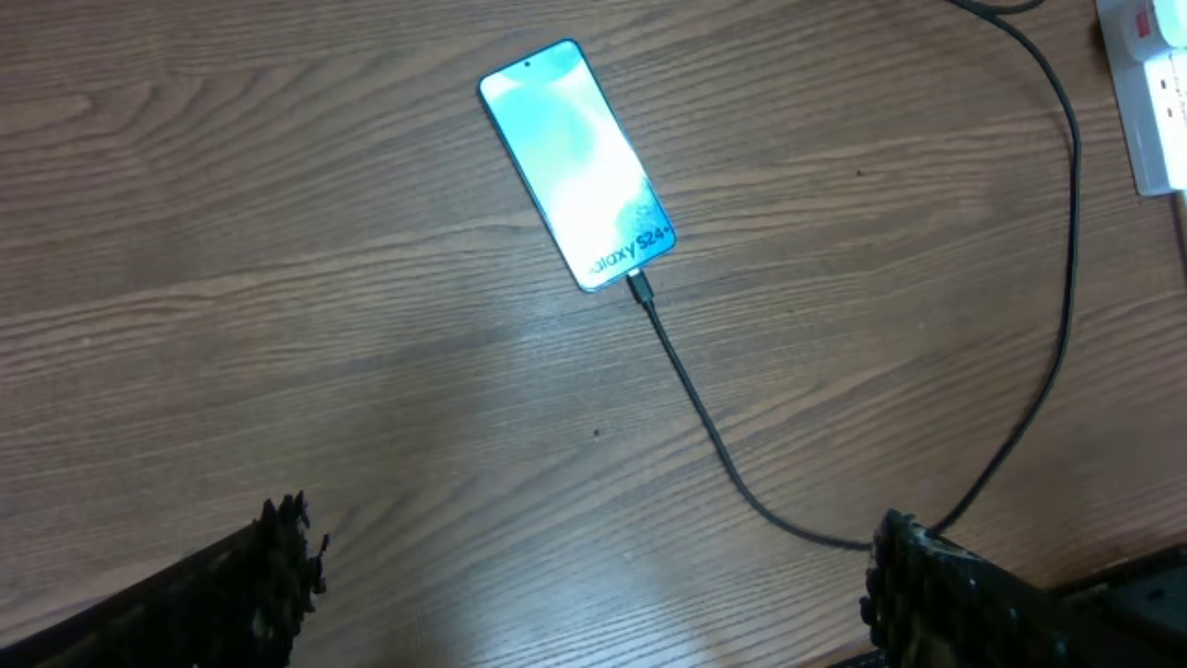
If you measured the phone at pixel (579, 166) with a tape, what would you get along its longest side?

157 mm

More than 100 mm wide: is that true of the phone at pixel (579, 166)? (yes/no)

No

